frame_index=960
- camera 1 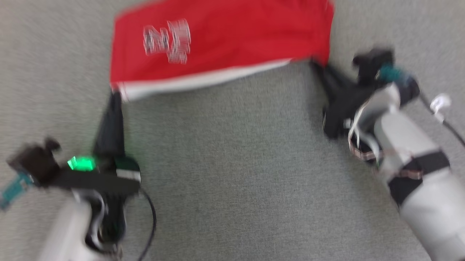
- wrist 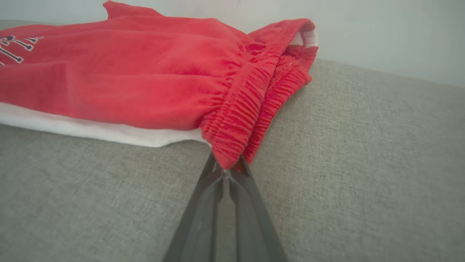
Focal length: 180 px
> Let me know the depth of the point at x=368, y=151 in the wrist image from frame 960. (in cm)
approximately 11.6 cm
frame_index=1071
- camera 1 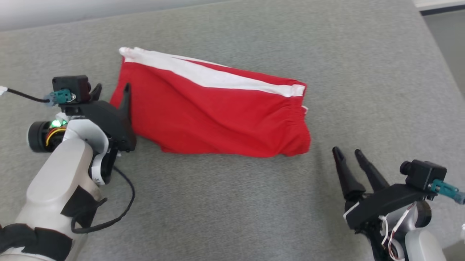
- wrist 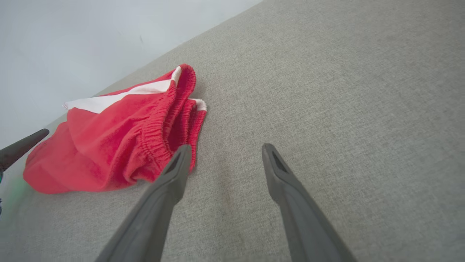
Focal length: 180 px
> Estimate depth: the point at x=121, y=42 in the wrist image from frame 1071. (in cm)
approximately 45.6 cm
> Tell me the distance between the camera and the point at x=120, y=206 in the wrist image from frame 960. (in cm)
approximately 9.5 cm
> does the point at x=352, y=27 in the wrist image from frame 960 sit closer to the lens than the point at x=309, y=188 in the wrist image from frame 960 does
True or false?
false
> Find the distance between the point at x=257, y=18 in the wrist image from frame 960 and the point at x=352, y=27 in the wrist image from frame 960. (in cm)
approximately 15.7 cm
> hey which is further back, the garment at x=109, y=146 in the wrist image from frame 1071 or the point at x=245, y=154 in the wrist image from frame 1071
the garment at x=109, y=146 in the wrist image from frame 1071
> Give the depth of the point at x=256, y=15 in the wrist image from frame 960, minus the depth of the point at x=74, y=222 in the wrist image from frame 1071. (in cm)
12.1 cm
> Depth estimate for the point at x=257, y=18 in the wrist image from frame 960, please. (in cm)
approximately 31.1 cm
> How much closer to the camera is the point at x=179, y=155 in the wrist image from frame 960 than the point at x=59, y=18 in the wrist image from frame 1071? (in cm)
27.4 cm
